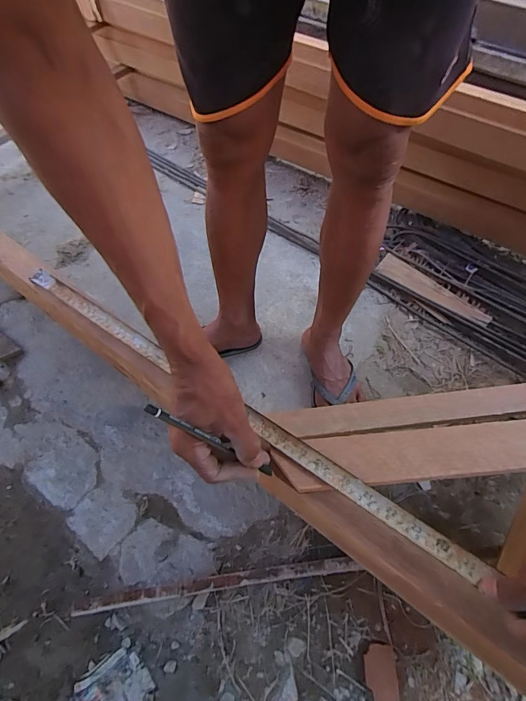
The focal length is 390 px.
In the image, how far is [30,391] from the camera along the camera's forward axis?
0.869 m

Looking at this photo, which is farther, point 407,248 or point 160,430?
point 407,248

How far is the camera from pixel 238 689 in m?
0.603

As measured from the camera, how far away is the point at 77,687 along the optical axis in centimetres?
60.5

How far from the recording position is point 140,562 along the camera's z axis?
0.691 metres

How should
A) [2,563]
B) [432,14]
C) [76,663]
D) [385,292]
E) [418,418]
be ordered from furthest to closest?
[385,292], [2,563], [76,663], [418,418], [432,14]

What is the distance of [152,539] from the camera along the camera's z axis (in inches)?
27.97

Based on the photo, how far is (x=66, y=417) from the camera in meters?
0.838

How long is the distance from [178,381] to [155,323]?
2.35 inches

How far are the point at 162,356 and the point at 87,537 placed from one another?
1.494ft

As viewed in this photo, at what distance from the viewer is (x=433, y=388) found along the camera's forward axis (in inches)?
34.73

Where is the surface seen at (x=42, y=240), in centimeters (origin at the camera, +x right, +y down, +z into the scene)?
(-64.2, -31.9, 112.2)

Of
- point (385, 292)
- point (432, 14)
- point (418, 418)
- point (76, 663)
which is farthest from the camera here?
point (385, 292)

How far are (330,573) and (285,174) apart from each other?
1118mm

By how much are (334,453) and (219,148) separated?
456 millimetres

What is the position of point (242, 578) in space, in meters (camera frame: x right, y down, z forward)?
(-0.035, 0.386, 0.652)

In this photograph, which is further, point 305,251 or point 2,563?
point 305,251

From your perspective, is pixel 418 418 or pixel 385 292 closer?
pixel 418 418

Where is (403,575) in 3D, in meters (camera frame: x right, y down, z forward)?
(0.133, 0.212, 0.364)

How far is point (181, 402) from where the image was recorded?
1.185 feet

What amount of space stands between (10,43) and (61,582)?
77.2cm

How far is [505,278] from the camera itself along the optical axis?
3.230ft

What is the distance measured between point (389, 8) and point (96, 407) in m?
0.824
